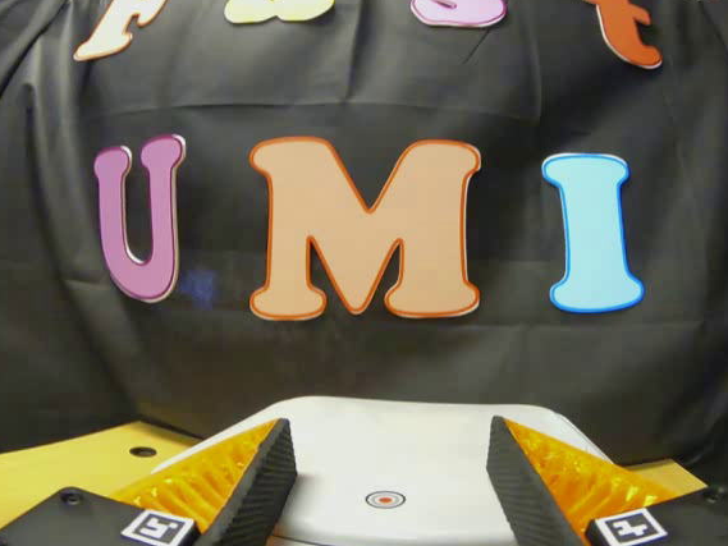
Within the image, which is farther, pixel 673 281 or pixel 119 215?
pixel 119 215

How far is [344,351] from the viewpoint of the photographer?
61.8 centimetres

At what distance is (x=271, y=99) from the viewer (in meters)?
0.592

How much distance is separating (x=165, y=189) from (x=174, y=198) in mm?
22

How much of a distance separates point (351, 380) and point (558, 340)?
33.6 cm

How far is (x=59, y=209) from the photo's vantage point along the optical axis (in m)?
0.639

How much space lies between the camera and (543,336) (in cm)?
59.5

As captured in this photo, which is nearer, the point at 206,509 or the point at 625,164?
the point at 206,509

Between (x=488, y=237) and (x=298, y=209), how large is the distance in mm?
288

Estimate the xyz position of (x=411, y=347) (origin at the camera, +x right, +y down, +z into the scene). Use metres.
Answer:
(0.071, 0.130, 0.616)

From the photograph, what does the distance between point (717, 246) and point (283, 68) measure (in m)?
0.842

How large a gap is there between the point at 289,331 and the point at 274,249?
0.144 metres

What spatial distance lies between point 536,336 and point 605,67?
598mm

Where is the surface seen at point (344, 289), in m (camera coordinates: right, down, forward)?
(-0.028, 0.028, 0.598)

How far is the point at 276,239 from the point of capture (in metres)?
0.589

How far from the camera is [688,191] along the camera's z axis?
54.9cm

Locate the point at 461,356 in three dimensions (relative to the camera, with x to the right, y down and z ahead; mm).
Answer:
(151, 150, 617)

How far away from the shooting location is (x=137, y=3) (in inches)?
24.38

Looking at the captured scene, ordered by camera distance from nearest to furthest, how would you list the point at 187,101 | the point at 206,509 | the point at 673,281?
the point at 206,509, the point at 673,281, the point at 187,101

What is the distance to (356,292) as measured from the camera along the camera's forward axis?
599 millimetres

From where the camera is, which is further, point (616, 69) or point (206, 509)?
point (616, 69)

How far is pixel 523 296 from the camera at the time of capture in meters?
0.601

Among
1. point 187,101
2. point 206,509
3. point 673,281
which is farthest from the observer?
point 187,101
